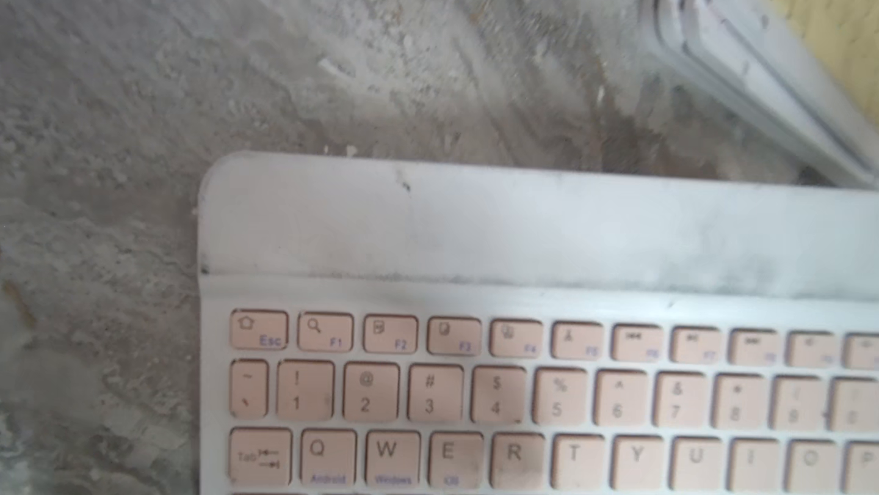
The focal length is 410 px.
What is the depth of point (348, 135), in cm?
11.4
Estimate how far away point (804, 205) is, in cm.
11.0
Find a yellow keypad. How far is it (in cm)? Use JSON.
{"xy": [834, 16], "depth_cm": 18.0}
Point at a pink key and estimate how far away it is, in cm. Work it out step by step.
Pixel: (517, 453)
Opposite edges: (517, 433), (517, 489)
Span in pixels = 489 - 433 = 56 px
Physical span: about 1.4 cm
Depth = focal length * physical span / span in pixels = 410 * 1.4 / 56 = 10.2 cm
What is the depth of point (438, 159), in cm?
12.7
